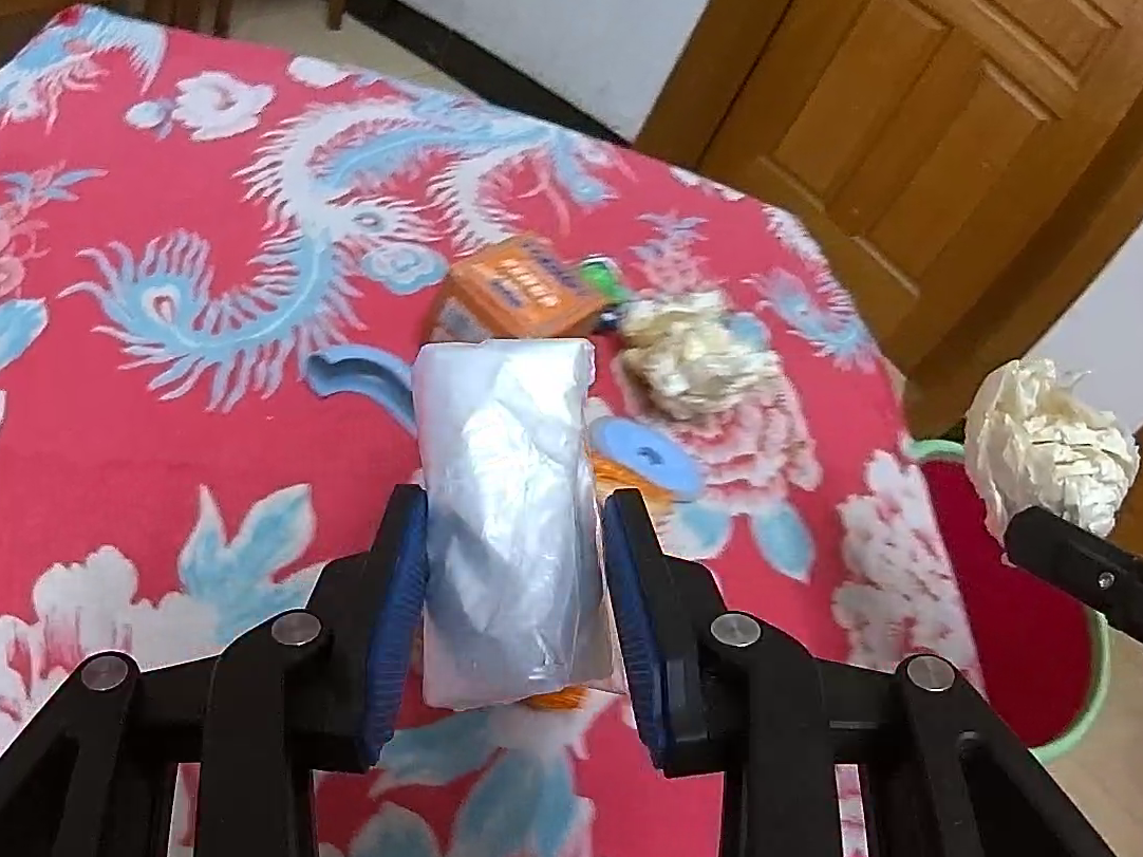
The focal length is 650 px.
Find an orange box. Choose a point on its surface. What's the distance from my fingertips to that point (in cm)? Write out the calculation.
Where the fingertips would meet: at (522, 506), depth ~ 13.1 cm
Orange box: at (521, 294), depth ~ 23.2 cm
Ahead = object depth - fingertip depth = 23.2 - 13.1 = 10.1 cm
Right of the fingertips ~ 0.0 cm
Down from the fingertips ~ -5.0 cm
Total distance = sqrt(ahead**2 + right**2 + down**2) = sqrt(10.1**2 + 0.0**2 + (-5.0)**2) = 11.3 cm
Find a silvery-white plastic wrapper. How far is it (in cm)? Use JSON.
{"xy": [507, 501], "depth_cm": 10.7}
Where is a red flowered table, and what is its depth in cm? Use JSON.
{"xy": [11, 354], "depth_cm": 18.3}
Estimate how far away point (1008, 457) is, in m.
0.16
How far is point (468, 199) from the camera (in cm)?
33.9
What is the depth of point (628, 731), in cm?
17.9
